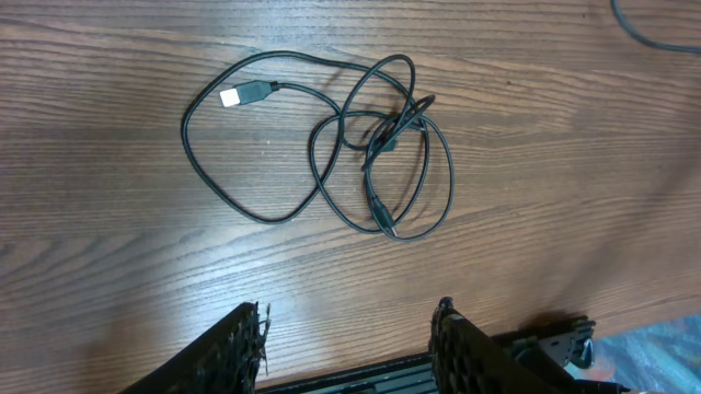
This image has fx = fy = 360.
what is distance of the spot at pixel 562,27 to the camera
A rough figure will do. Roughly 38 cm.
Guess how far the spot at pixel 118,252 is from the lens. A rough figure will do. That's 31 cm.
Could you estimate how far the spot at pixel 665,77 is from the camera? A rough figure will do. Close to 46 cm.
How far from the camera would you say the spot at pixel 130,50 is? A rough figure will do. Roughly 26 cm.
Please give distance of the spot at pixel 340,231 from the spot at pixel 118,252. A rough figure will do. Just about 20 cm.
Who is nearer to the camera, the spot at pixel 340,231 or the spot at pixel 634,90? The spot at pixel 340,231 is nearer the lens.
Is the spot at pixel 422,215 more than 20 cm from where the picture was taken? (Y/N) Y
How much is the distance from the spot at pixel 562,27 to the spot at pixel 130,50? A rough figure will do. My estimate is 42 cm.
